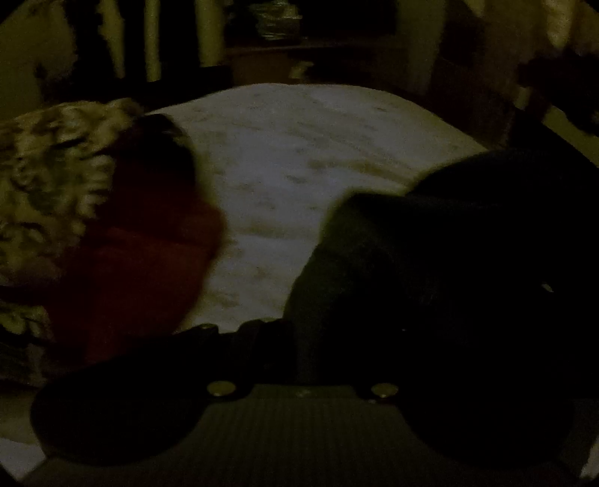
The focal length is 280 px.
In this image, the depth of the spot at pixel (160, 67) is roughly 107 centimeters.
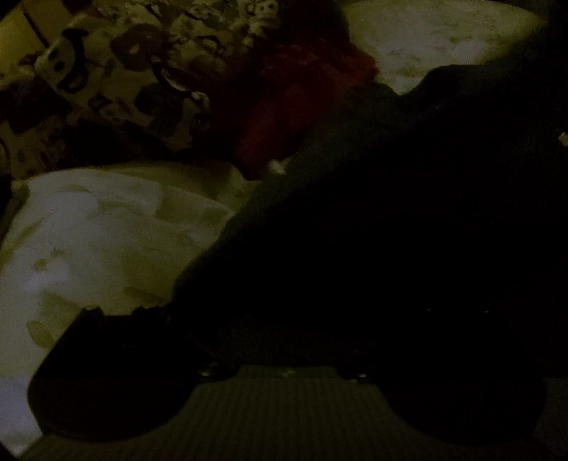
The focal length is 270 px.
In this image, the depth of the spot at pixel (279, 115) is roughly 33 centimeters.
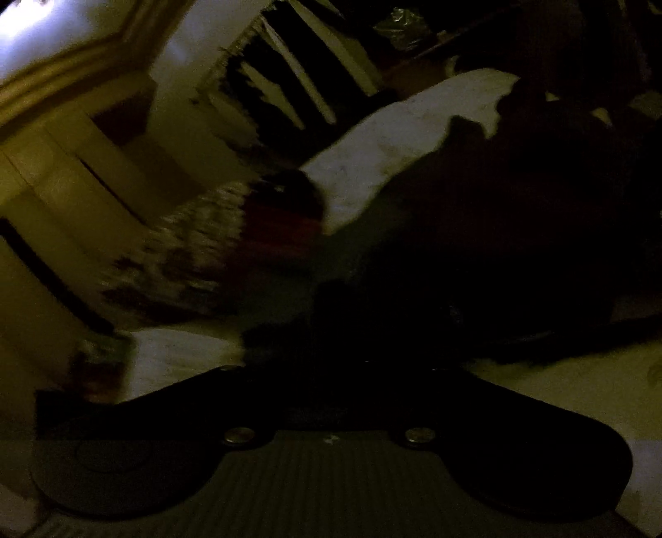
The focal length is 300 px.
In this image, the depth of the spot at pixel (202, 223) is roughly 74 centimeters.
